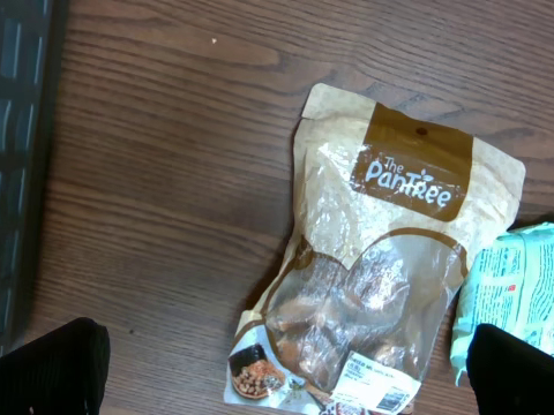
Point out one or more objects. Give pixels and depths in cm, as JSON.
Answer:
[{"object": "white label", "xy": [375, 375], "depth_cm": 24.4}]

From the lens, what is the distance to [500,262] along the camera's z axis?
245 millimetres

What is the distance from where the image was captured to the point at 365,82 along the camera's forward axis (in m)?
0.25

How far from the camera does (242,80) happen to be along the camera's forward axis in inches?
9.87

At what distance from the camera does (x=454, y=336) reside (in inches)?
10.73

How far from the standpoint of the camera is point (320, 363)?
24.8 centimetres

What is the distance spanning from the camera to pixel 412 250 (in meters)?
0.23

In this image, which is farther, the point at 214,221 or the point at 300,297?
the point at 214,221

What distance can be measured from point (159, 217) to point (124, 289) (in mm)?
60

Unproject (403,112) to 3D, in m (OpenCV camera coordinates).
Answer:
(0.087, -0.065, 0.256)

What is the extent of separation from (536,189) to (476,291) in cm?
8.8

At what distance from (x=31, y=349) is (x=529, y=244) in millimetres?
274

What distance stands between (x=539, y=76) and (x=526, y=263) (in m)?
0.13

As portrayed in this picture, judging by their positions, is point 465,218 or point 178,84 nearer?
point 465,218

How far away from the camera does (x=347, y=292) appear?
0.24 metres

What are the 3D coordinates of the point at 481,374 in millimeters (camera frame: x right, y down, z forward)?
(49, 40, 89)

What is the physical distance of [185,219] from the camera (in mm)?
265

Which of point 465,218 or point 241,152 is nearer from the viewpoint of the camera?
point 465,218
